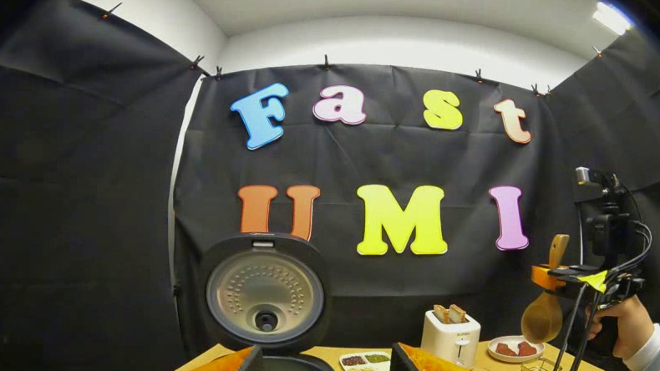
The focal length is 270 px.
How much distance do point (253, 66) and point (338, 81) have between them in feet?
1.613

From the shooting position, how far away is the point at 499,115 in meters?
1.017

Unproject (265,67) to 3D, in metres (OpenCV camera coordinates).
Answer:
(-0.329, -0.713, 1.240)

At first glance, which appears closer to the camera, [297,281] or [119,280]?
[297,281]

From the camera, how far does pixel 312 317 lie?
1.325 feet

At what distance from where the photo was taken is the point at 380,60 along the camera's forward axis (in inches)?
47.48

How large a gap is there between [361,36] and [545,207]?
4.513 feet

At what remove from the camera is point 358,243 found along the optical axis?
3.010 ft

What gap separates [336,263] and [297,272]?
523mm

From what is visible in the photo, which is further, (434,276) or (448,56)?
(448,56)

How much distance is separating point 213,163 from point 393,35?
128.3cm

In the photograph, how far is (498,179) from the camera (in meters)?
0.937

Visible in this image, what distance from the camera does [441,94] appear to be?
1.096 metres

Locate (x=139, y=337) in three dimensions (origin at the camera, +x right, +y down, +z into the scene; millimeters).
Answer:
(-708, 572, 627)

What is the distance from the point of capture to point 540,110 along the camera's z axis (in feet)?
3.104

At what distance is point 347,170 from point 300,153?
0.644 ft

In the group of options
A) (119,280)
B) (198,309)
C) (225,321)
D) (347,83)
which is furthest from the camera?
(347,83)

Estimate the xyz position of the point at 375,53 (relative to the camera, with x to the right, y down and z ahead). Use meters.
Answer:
(0.227, -0.809, 1.240)

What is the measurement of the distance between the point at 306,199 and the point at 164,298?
0.718 metres

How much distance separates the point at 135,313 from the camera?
0.655 m

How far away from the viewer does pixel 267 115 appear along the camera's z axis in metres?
1.093

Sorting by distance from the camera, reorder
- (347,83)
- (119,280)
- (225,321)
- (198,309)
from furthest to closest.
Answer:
(347,83)
(198,309)
(119,280)
(225,321)

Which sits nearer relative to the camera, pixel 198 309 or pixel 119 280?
pixel 119 280
